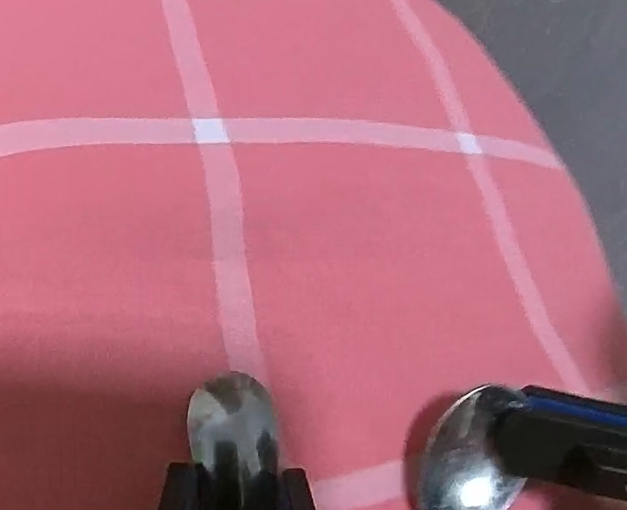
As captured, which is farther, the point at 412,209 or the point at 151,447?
the point at 412,209

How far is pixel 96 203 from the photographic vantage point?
0.413 ft

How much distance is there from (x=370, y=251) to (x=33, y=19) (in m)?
0.128

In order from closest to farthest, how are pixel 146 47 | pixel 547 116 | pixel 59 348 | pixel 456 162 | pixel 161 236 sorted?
1. pixel 59 348
2. pixel 161 236
3. pixel 146 47
4. pixel 456 162
5. pixel 547 116

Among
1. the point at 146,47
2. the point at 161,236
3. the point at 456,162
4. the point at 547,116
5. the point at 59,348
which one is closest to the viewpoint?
the point at 59,348

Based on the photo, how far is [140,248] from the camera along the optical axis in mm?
127

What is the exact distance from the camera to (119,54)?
147mm

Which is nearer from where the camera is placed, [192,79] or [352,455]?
[352,455]

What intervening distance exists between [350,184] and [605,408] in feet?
0.317

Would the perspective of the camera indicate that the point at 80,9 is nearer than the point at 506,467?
No

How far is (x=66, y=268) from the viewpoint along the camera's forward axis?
117 millimetres

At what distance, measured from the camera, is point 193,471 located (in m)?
0.100

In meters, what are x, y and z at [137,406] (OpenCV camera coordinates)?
(-0.040, 0.034, 0.113)

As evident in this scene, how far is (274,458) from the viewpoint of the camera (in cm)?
11.0

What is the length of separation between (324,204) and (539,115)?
604 millimetres

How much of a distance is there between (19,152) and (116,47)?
4.8 centimetres

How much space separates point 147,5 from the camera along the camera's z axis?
16.1cm

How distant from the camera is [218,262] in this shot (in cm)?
13.4

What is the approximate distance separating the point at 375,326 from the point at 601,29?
608mm

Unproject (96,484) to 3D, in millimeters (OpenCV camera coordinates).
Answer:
(-47, 50, 102)

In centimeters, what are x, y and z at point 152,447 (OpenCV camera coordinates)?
(-3.6, 4.3, 11.1)

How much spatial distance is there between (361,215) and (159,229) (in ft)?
0.196

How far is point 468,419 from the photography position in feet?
0.412
